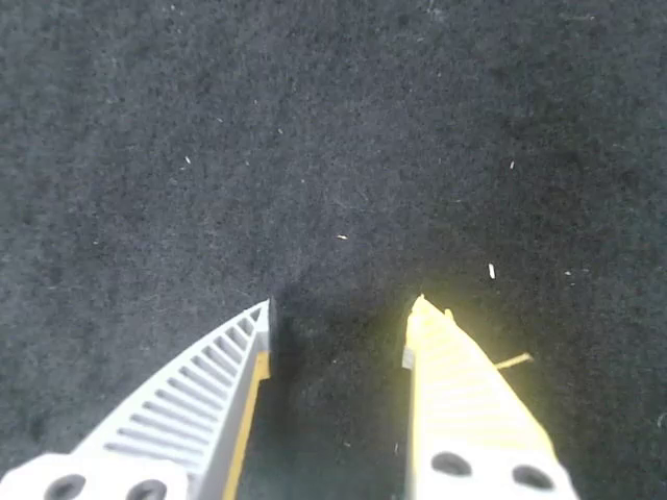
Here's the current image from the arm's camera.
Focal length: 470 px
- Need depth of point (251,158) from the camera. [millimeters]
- 127 millimeters.
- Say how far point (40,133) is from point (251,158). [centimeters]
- 5 centimeters.
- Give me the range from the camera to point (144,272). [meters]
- 0.12 meters.
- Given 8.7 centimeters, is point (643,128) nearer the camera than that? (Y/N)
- N.
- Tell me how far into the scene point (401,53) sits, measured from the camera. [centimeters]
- 13 centimeters.
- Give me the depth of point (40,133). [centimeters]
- 12 centimeters.
